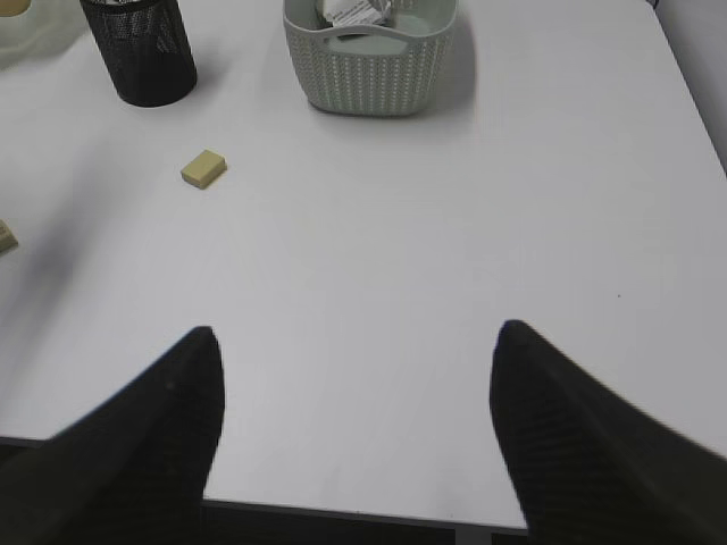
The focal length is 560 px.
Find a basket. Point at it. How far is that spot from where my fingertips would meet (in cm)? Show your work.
Where the fingertips would meet: at (360, 368), depth ≈ 12.1 cm
Basket: at (375, 70), depth ≈ 46.9 cm
Ahead = object depth − fingertip depth = 46.9 − 12.1 = 34.8 cm
Right of the fingertips ≈ 0.9 cm
Down from the fingertips ≈ -17.7 cm
Total distance = √(ahead² + right² + down²) = √(34.8² + 0.9² + (-17.7)²) = 39.1 cm
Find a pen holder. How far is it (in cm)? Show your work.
Position in the image: (140, 34)
Opposite edges: (103, 59), (184, 32)
Size in pixels = √((184 − 103)² + (59 − 32)²) = 85 px
Actual size ≈ 7.5 cm
Distance from the camera = focal length × actual size ÷ size in pixels = 560 × 7.5 ÷ 85 = 49.4 cm
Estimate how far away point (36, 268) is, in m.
0.42
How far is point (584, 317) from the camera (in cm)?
38.9
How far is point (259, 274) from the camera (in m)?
0.41
